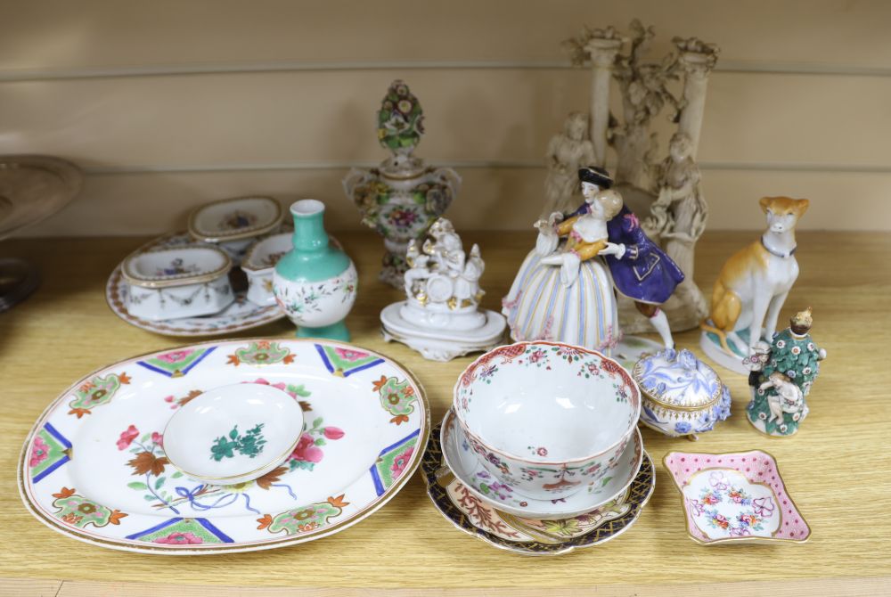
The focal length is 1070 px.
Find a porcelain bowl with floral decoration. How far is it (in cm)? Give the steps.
Location: (546, 416)
Edge pixels: (453, 404), (635, 425)
Apparent size = sqrt((635 - 453)^2 + (425 - 404)^2) = 183 px
True size: about 14.8 cm
Depth = focal length * true size / apparent size = 1070 * 14.8 / 183 = 86.5 cm
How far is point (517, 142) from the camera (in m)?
1.150
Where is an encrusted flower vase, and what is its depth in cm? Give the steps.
Location: (400, 184)
Edge pixels: (398, 287), (402, 82)
Apparent size = sqrt((402 - 398)^2 + (287 - 82)^2) = 205 px
True size: about 19.9 cm
Depth = focal length * true size / apparent size = 1070 * 19.9 / 205 = 103.9 cm
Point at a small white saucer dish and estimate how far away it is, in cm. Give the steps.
Location: (522, 502)
Edge pixels: (449, 467), (625, 490)
Apparent size = sqrt((625 - 449)^2 + (490 - 467)^2) = 177 px
True size: about 13.5 cm
Depth = focal length * true size / apparent size = 1070 * 13.5 / 177 = 81.6 cm
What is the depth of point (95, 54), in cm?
111.3
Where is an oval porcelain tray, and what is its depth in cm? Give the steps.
Location: (182, 514)
Edge pixels: (18, 475), (428, 421)
Apparent size = sqrt((428 - 18)^2 + (475 - 421)^2) = 414 px
True size: about 33.7 cm
Depth = focal length * true size / apparent size = 1070 * 33.7 / 414 = 87.1 cm
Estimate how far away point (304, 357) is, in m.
0.969
